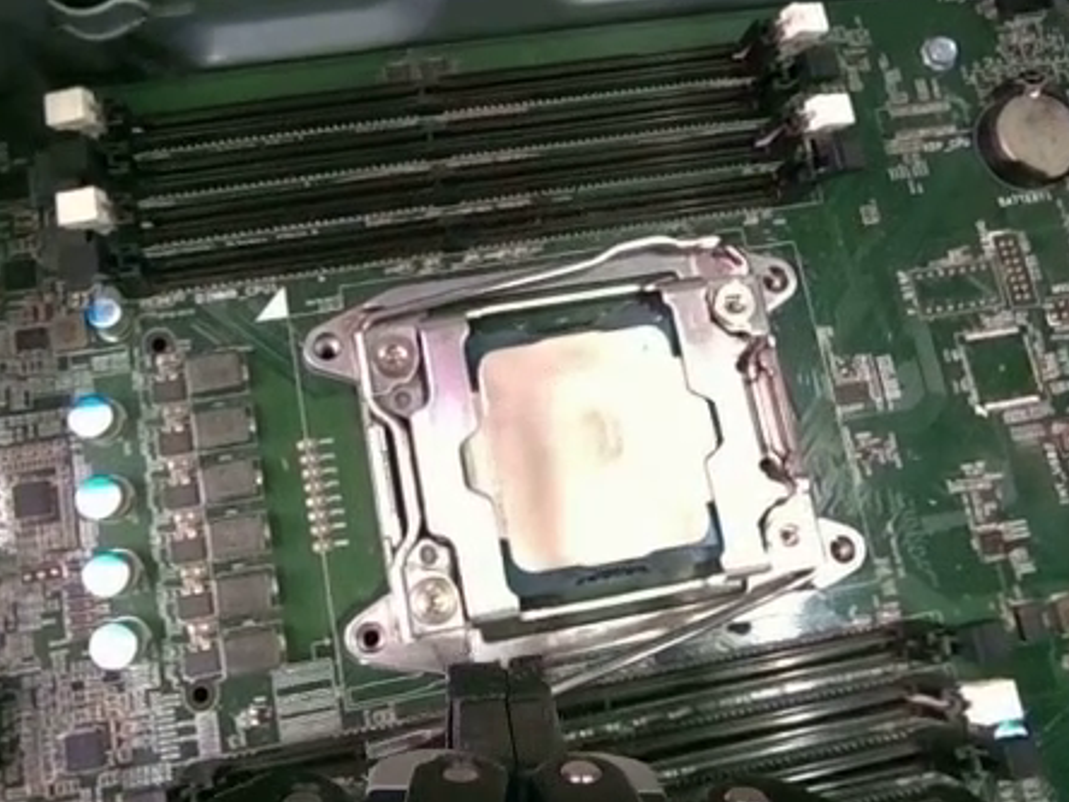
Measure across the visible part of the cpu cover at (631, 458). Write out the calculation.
Real size: about 8.3 cm
Edges: (379, 509), (793, 426)
Apparent size = sqrt((793 - 379)^2 + (509 - 426)^2) = 422 px
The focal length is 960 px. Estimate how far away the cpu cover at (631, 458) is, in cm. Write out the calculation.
Depth = focal length * real size / apparent size = 960 * 8.3 / 422 = 18.9 cm
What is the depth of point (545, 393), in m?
0.183
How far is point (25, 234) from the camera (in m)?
0.189
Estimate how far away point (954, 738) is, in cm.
17.3
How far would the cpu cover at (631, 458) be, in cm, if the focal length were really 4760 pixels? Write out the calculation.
Depth = focal length * real size / apparent size = 4760 * 8.3 / 422 = 93.6 cm
